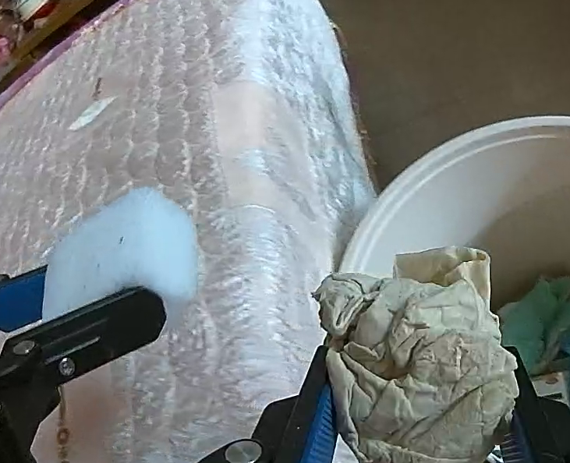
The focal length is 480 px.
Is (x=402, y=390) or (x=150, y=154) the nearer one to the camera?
(x=402, y=390)

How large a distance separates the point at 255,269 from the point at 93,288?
0.349 feet

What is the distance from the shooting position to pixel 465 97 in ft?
2.862

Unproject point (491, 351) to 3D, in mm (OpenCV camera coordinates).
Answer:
(40, 24, 87)

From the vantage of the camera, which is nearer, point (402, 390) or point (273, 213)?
point (402, 390)

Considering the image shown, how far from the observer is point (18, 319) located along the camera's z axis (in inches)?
6.47

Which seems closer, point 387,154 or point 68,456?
point 68,456

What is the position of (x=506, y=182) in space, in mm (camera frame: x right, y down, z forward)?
(170, -39, 344)

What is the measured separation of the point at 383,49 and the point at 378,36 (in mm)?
69

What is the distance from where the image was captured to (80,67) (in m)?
0.617

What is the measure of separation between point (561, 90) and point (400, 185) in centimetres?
65.1

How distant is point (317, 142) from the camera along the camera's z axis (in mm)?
425

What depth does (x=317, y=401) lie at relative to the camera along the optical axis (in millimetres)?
94

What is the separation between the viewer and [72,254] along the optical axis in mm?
158

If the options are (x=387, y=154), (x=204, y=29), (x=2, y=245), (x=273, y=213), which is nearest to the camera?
(x=273, y=213)

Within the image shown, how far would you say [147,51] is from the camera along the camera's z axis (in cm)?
50.2

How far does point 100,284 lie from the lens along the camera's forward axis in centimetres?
14.5

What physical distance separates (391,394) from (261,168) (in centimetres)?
21.8

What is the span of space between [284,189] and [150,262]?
0.160 metres

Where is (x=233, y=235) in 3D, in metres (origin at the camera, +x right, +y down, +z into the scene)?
(-0.028, 0.002, 0.257)

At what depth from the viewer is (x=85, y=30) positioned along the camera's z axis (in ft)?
2.465

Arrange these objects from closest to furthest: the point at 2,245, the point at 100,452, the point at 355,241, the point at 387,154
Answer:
the point at 100,452 → the point at 355,241 → the point at 2,245 → the point at 387,154

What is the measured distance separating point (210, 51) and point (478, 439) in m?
0.402
